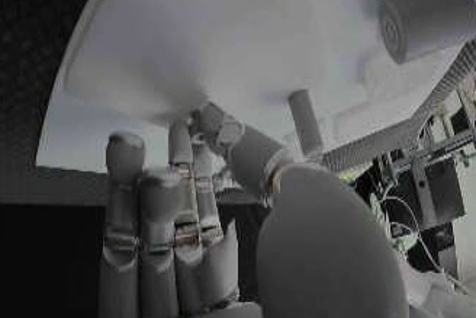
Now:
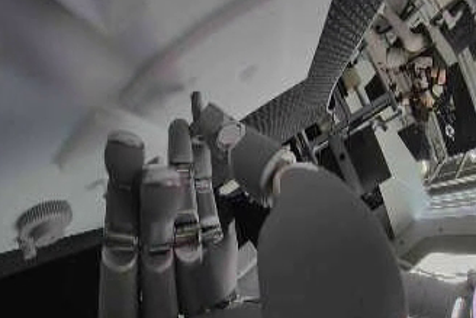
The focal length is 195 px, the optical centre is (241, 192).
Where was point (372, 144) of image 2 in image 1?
[451, 178]
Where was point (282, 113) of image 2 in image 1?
[387, 137]
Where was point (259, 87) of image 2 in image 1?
[385, 121]
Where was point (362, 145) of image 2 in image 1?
[441, 177]
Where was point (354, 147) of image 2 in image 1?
[434, 177]
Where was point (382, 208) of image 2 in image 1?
[452, 249]
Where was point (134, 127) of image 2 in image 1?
[328, 130]
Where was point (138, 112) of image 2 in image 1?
[336, 124]
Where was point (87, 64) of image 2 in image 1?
[342, 101]
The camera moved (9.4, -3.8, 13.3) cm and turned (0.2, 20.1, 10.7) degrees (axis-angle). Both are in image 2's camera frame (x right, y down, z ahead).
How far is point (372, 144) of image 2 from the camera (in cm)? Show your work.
Match in image 1: (451, 178)
Lens distortion: too large to triangulate
Depth by eye ≈ 108.3 cm
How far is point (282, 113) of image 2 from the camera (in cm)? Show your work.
Match in image 1: (387, 137)
Lens distortion: too large to triangulate
Depth by eye ≈ 33.3 cm
